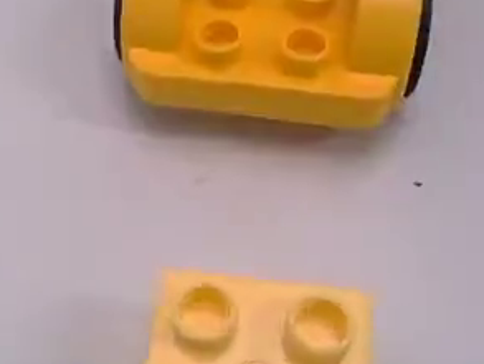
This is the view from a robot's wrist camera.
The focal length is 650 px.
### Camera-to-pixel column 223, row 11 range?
Roughly 12.7 cm from the viewpoint.

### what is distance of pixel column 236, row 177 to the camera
13.2 cm or so.

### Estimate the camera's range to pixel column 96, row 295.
Pixel column 96, row 295 sits about 11.6 cm away.

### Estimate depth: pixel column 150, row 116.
The camera is 14.0 cm from pixel column 150, row 116.

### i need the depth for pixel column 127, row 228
It's roughly 12.4 cm from the lens.

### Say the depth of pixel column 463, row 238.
Close to 12.6 cm.

